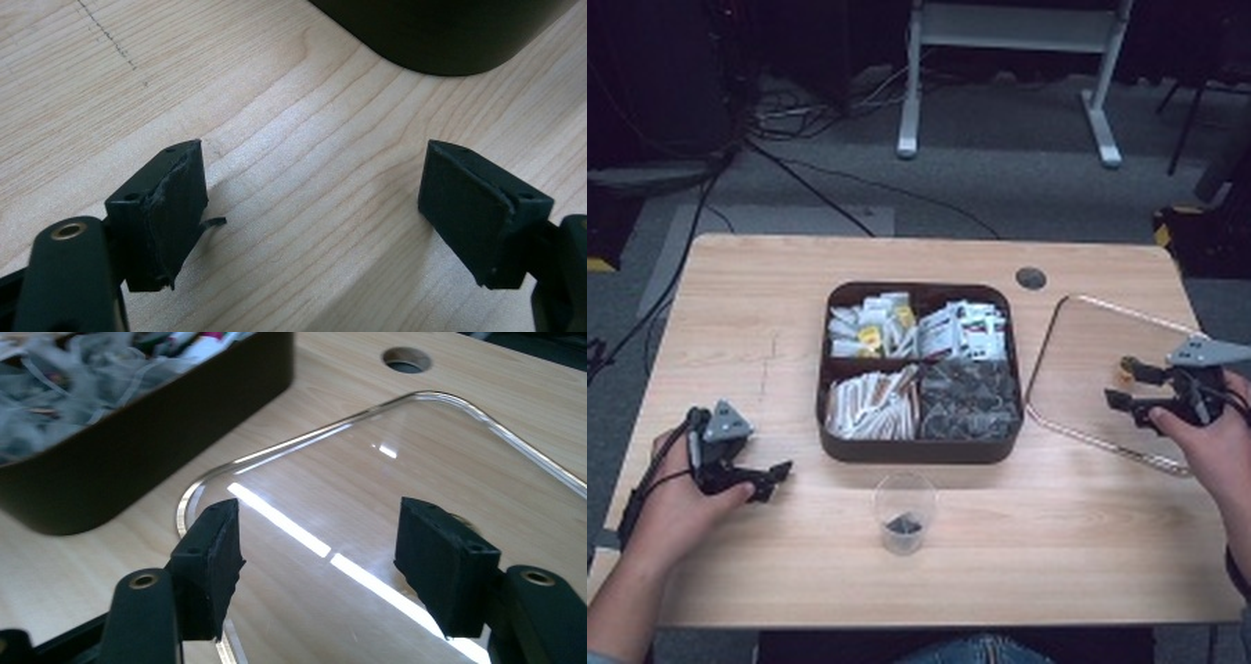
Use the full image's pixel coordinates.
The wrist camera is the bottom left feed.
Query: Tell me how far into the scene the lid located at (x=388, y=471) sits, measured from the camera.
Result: Approx. 216 mm.
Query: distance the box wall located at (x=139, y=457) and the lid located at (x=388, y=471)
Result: Approx. 166 mm.
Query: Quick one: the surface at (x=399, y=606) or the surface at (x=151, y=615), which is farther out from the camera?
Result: The surface at (x=399, y=606).
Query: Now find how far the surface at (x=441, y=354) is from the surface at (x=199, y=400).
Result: Approx. 253 mm.
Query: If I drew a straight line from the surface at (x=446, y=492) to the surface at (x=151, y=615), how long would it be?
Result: Approx. 199 mm.
